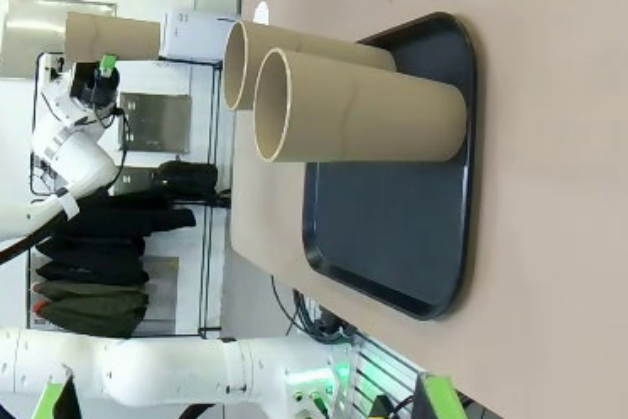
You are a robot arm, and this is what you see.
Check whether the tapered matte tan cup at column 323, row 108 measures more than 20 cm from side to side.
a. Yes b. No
b
